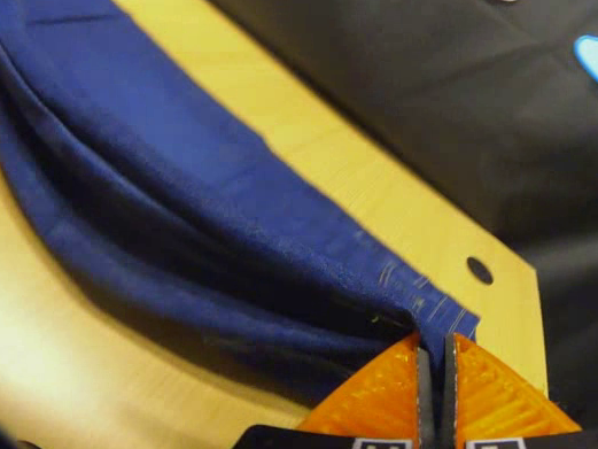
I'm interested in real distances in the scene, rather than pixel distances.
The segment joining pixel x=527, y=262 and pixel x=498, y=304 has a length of 0.221 metres.
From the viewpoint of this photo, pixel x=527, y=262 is 0.547 metres away.
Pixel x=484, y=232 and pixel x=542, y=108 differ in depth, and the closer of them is pixel x=542, y=108.
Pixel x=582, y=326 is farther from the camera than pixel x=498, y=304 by 0.194 metres.
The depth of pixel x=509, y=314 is 0.388 metres.
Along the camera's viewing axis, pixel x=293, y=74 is 0.528 metres out.
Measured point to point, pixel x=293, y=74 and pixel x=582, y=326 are 0.802 metres apart.
